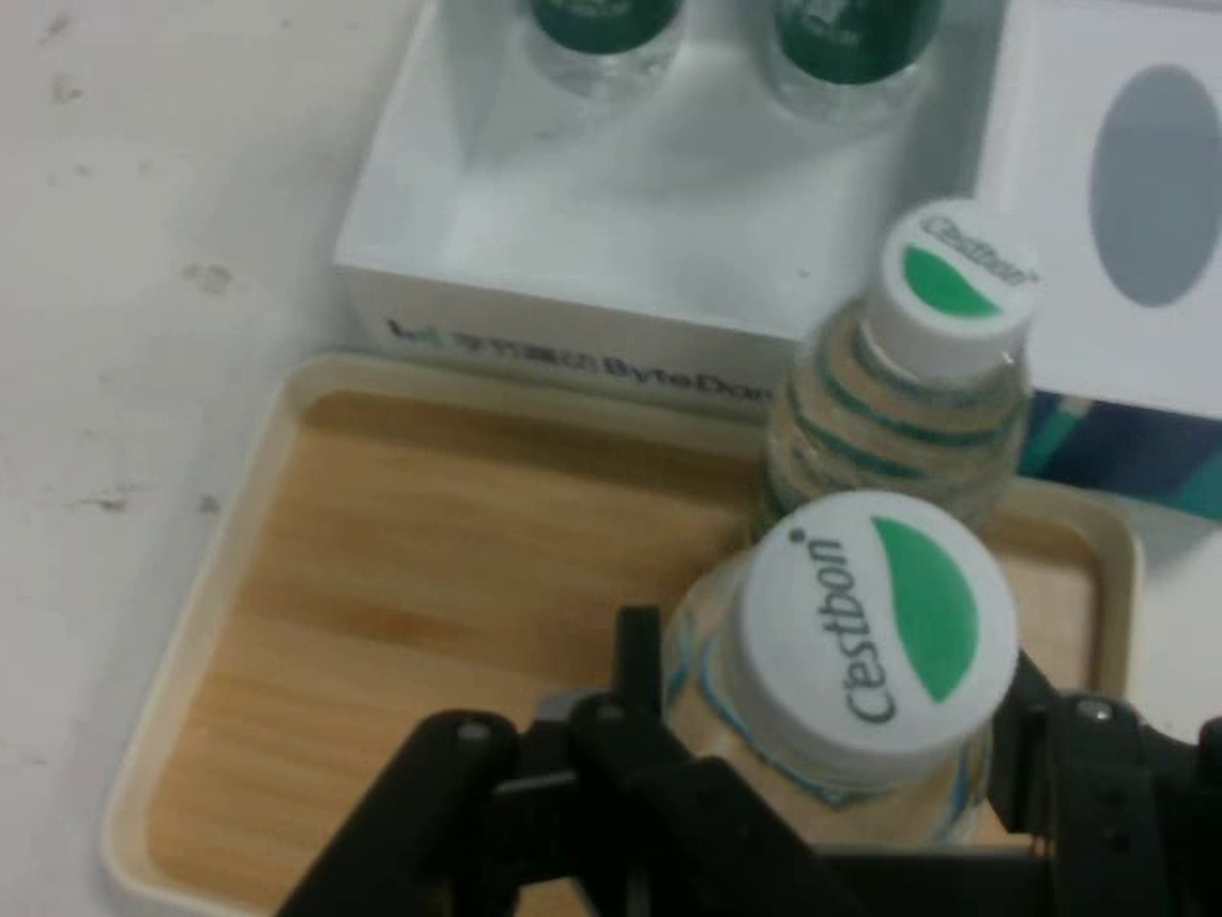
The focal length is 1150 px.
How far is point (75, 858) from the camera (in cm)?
38.1
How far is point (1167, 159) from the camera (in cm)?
37.1
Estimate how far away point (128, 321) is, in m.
0.457
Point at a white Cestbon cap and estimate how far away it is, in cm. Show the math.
Pixel: (951, 300)
Edge pixels: (927, 377), (983, 209)
Size in pixels = sqrt((983 - 927)^2 + (377 - 209)^2) = 177 px
Real size ≈ 3.4 cm
Distance from the camera = focal length * real size / size in pixels = 1150 * 3.4 / 177 = 22.1 cm
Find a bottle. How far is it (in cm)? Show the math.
Pixel: (905, 396)
Edge pixels: (796, 360), (1029, 395)
Size in pixels = sqrt((1029 - 796)^2 + (395 - 360)^2) = 236 px
Real size ≈ 5.3 cm
Distance from the camera = focal length * real size / size in pixels = 1150 * 5.3 / 236 = 25.8 cm
